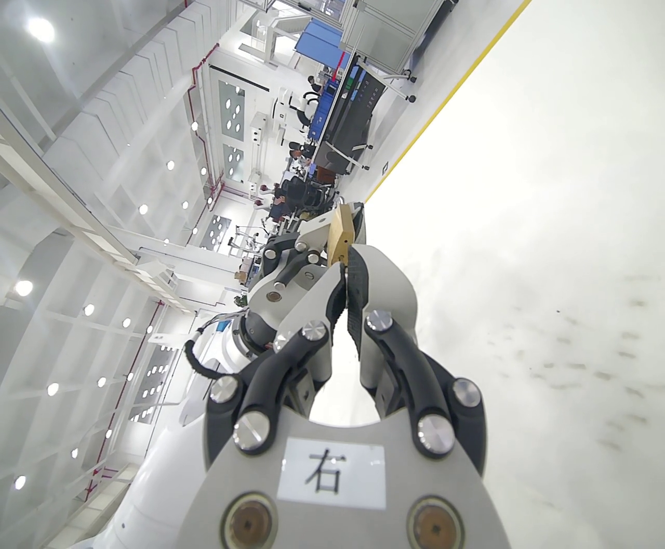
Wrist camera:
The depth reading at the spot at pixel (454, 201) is 0.279 meters.
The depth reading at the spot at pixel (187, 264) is 5.100 meters.
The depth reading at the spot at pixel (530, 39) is 0.223 meters.
